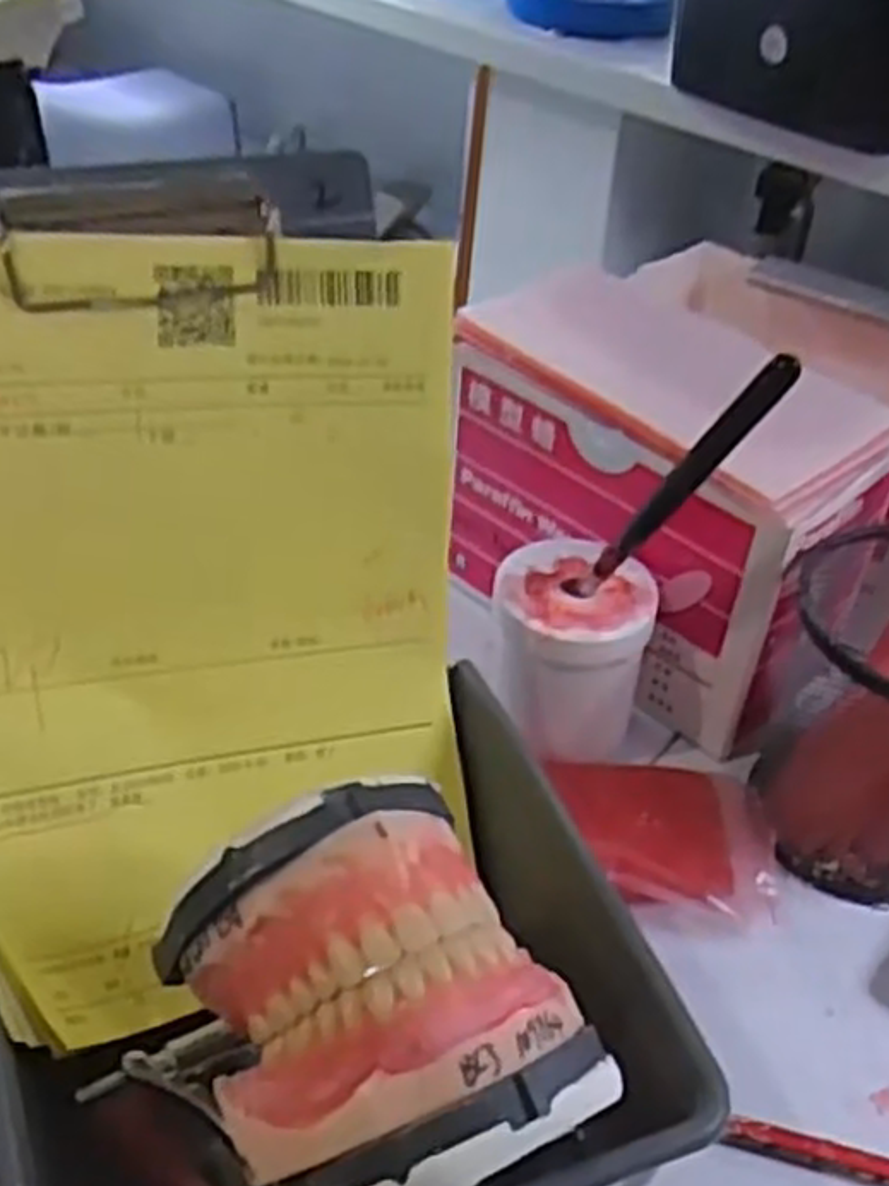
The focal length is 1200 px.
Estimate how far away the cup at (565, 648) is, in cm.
42.7
